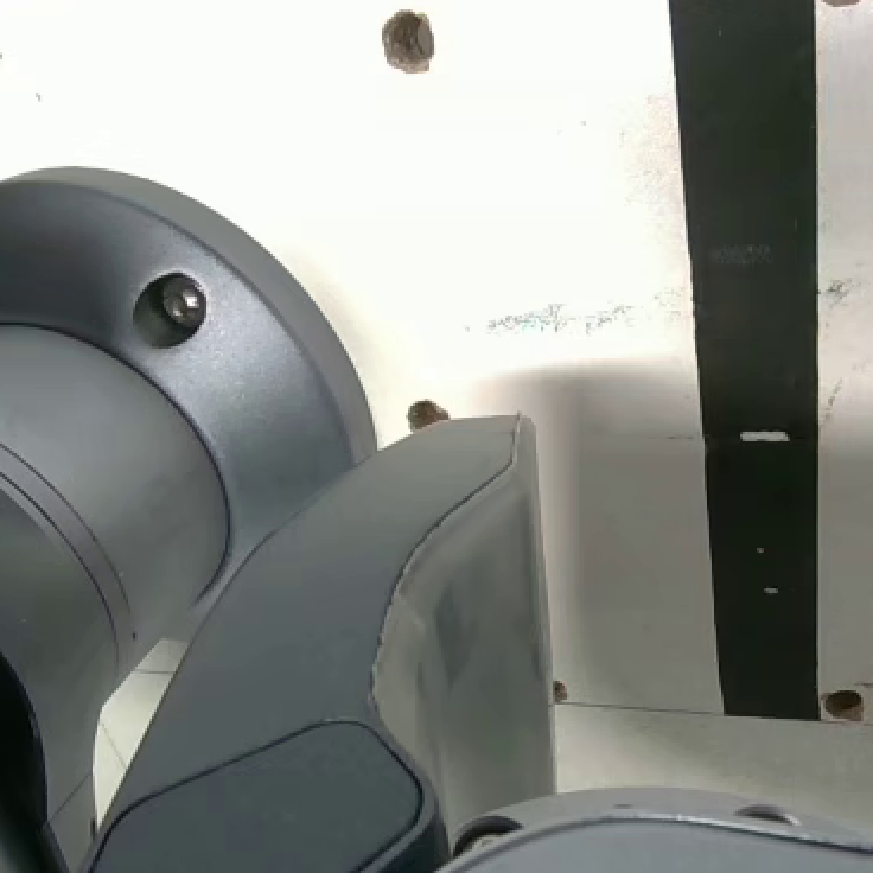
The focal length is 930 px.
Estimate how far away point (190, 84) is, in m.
0.155
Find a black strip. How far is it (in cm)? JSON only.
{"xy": [757, 321], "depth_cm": 15.3}
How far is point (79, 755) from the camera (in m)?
0.142
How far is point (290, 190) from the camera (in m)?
0.161
